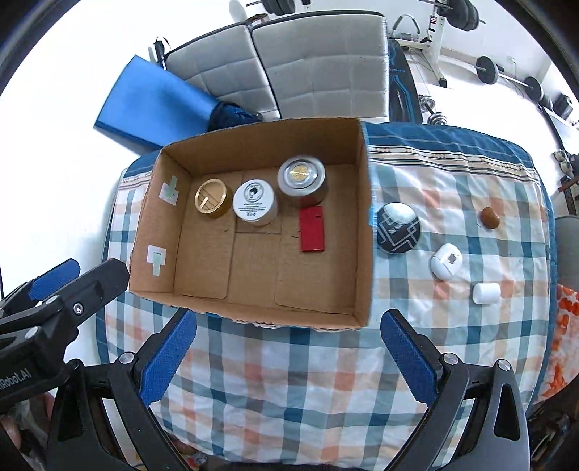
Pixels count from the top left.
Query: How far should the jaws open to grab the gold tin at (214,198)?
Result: That'd be about 6.4 cm.
